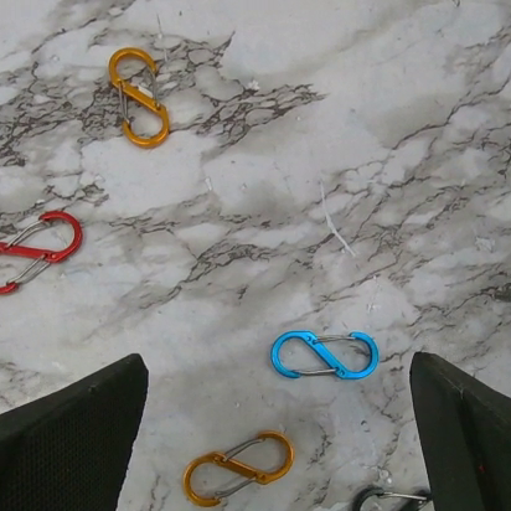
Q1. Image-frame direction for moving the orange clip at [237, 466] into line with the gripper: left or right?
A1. right

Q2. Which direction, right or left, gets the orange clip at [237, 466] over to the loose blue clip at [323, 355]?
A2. right

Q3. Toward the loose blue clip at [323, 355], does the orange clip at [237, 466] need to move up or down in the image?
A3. up

